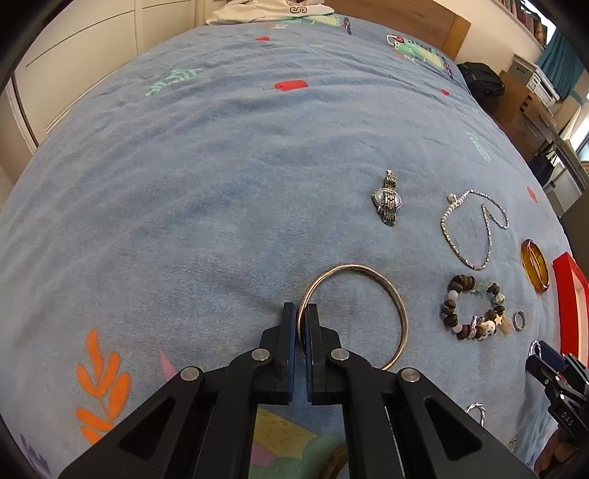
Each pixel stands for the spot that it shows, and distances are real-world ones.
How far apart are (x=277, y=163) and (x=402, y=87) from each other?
0.380 m

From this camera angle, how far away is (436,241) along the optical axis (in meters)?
0.155

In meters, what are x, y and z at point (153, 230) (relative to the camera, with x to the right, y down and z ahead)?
(-0.092, -0.013, 0.122)

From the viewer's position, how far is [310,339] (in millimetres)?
90

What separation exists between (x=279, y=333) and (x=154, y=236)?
0.316ft

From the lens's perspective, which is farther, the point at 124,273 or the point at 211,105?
the point at 211,105

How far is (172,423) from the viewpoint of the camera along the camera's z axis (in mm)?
41

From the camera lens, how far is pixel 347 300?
4.94 inches

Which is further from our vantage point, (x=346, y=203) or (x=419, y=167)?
(x=419, y=167)

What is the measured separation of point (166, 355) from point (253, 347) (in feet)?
0.157

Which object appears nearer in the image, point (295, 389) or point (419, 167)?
point (295, 389)

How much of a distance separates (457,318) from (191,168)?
0.224 m

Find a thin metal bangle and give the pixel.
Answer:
(387,286)

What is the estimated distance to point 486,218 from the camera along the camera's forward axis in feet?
0.594

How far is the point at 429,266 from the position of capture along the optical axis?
0.144m

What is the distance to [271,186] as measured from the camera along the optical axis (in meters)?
0.150

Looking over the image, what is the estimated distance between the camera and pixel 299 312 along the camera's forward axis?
0.116 meters

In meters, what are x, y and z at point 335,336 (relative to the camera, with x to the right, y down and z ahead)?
(0.016, 0.037, 0.093)
